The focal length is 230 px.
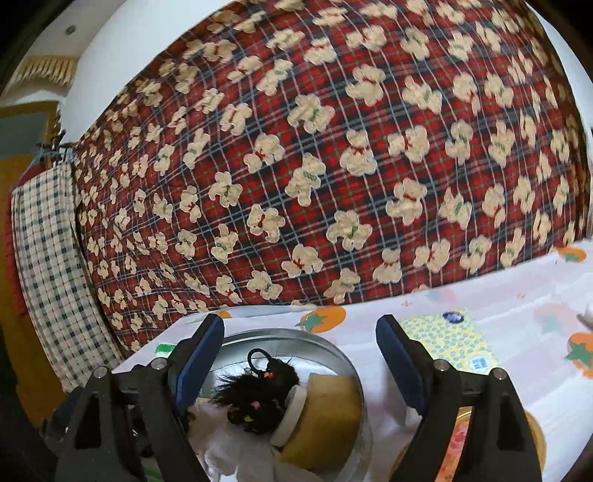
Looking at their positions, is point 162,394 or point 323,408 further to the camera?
point 323,408

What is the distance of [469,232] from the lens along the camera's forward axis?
329 mm

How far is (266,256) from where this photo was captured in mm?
431

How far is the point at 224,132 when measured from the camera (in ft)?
1.20

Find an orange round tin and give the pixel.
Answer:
[455, 445]

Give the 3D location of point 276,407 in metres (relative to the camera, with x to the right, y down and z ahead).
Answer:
(-0.019, 0.130, 0.164)

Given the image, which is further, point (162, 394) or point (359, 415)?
point (359, 415)

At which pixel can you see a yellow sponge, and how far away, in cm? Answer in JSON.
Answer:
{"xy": [330, 419], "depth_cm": 12.6}

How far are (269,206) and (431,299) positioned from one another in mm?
333

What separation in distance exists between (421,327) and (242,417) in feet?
0.65

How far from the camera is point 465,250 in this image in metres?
0.34

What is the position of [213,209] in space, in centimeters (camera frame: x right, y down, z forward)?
(-16.9, -9.1, 42.2)

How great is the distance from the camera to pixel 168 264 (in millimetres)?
519

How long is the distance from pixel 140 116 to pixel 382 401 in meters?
0.79

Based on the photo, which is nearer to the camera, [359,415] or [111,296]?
[359,415]

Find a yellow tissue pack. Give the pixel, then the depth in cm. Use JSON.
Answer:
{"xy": [449, 341], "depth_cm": 17.2}

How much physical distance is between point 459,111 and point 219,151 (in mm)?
441

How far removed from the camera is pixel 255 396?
16.4cm

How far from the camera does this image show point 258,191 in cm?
39.1

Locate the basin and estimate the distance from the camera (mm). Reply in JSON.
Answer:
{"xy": [297, 332], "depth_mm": 269}

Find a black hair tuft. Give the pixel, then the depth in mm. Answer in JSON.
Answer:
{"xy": [263, 389], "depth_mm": 173}

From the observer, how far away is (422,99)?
0.890 ft
